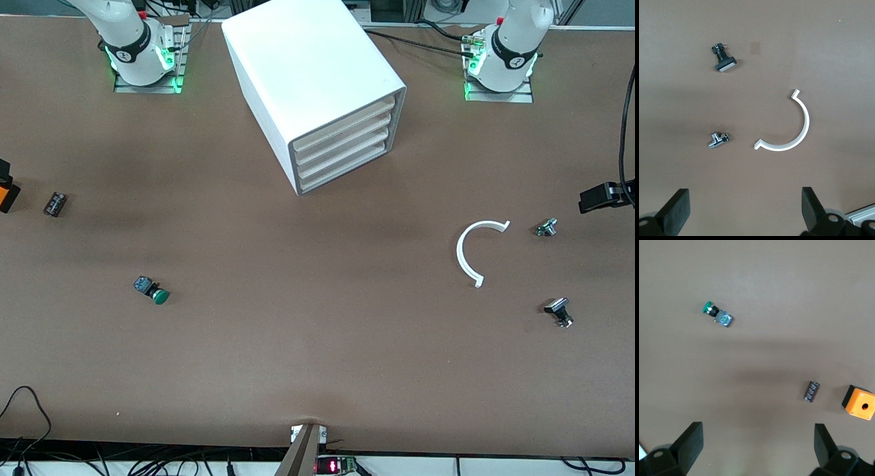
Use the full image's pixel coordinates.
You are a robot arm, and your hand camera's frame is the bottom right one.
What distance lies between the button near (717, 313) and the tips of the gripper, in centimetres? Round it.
I'd put it at 42 cm.

